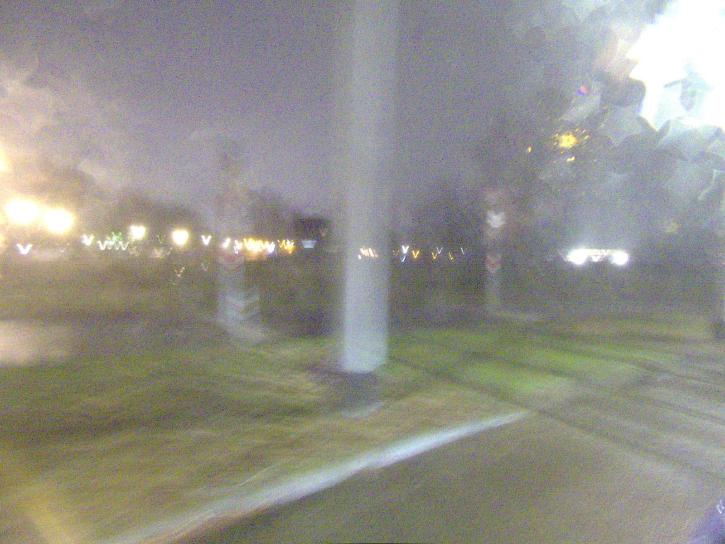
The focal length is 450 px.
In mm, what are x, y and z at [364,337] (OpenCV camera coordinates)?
(49, 1186, 8469)

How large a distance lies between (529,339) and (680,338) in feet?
10.4

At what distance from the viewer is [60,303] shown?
37.7 ft

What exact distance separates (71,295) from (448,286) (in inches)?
539

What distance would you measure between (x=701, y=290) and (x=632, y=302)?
867cm

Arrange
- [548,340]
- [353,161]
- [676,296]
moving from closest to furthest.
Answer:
[353,161] < [548,340] < [676,296]

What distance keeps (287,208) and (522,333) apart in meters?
42.3

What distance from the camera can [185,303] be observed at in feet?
41.2

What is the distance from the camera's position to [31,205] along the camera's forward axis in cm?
8051

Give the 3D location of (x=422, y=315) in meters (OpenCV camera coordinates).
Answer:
(1.64, 1.13, 12.12)

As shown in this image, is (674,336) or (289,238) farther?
(289,238)

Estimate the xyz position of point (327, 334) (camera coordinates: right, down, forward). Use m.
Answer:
(-0.66, 1.17, 8.86)

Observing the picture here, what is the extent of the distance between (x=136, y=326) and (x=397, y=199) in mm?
42800

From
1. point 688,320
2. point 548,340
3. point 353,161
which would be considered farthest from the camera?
point 688,320

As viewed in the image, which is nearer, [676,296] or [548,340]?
[548,340]

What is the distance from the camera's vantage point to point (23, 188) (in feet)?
257

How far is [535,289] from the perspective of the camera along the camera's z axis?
1891 centimetres

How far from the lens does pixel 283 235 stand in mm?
54320

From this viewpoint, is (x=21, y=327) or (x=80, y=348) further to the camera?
(x=21, y=327)

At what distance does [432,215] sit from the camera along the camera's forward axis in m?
49.5

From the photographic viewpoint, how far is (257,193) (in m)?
9.76

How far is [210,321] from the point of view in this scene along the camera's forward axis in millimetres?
9790

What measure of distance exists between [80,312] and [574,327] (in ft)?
36.8
